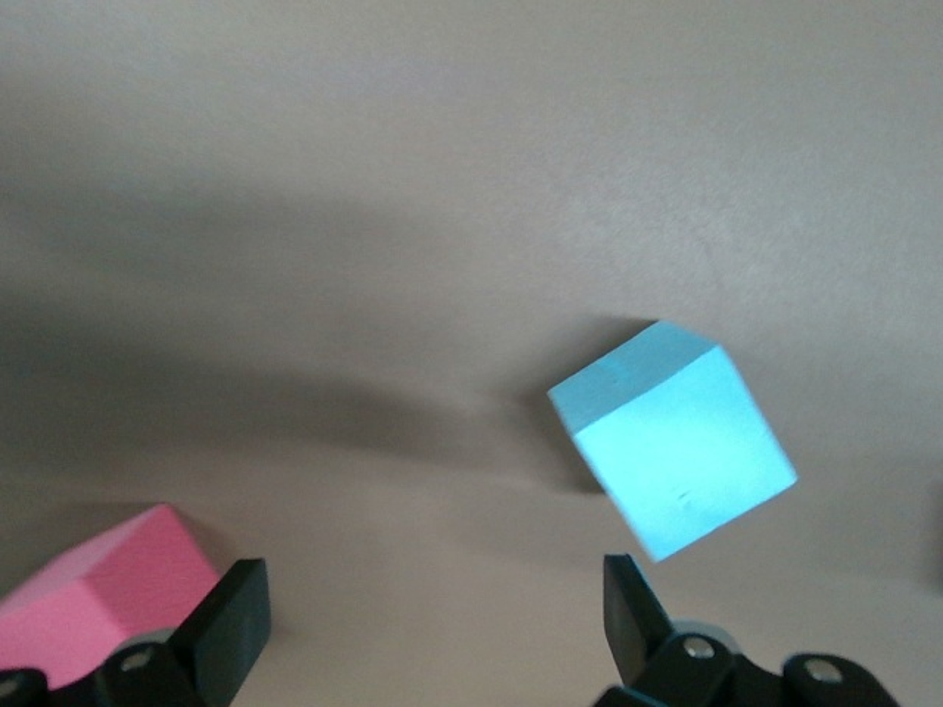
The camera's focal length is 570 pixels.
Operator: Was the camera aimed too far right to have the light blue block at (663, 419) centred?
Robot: no
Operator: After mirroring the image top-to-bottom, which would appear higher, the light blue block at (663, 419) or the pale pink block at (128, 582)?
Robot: the pale pink block
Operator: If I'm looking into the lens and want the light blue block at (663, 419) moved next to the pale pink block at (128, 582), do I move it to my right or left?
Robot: right
